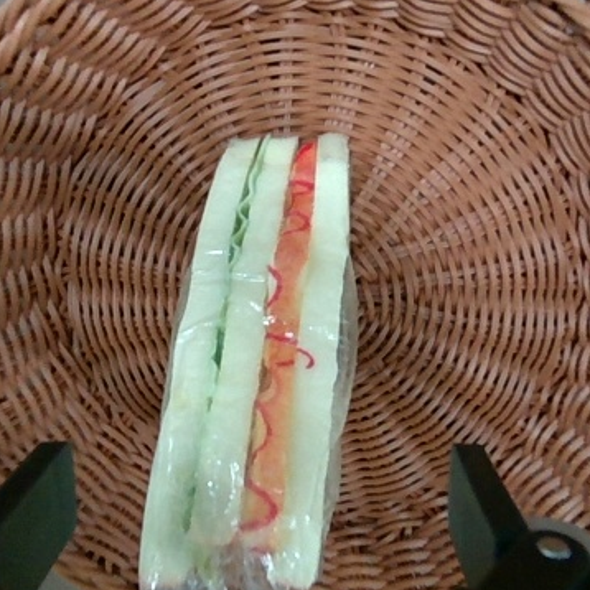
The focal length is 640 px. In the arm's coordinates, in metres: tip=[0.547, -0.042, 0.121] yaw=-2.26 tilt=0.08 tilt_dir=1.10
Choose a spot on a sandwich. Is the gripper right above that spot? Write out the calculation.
Sandwich: at (262, 358)
Spot straight below the gripper: (274, 427)
Offset right in the picture ≈ -0.005 m
Offset up in the picture ≈ 0.015 m
Picture right, in the arm's axes = (cos(yaw), sin(yaw)) = (cos(-2.26), sin(-2.26)) = (-0.636, -0.772)
Picture up, in the arm's axes = (-sin(yaw), cos(yaw)) = (0.772, -0.636)
Move = offset right × picture right + offset up × picture up = -0.005 × (-0.636, -0.772) + 0.015 × (0.772, -0.636) = (0.015, -0.006) m
New position = tip + move = (0.547, -0.042) + (0.015, -0.006) = (0.562, -0.048) m
Distance to move = √(0.015² + (-0.006)²) = 0.016 m
Lined up (within 0.02 m)? 0.016 < 0.02, so yes
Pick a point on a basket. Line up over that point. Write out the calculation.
Basket: at (557, 175)
Spot straight below the gripper: (274, 427)
Offset right in the picture ≈ 0.101 m
Offset up in the picture ≈ 0.063 m
Picture right, in the arm's axes = (cos(yaw), sin(yaw)) = (cos(-2.26), sin(-2.26)) = (-0.636, -0.772)
Picture up, in the arm's axes = (-sin(yaw), cos(yaw)) = (0.772, -0.636)
Move = offset right × picture right + offset up × picture up = 0.101 × (-0.636, -0.772) + 0.063 × (0.772, -0.636) = (-0.016, -0.118) m
New position = tip + move = (0.547, -0.042) + (-0.016, -0.118) = (0.531, -0.160) m
Distance to move = √((-0.016)² + (-0.118)²) = 0.119 m
Lined up to begin with (within 0.02 m)? 0.119 ≥ 0.02, so no
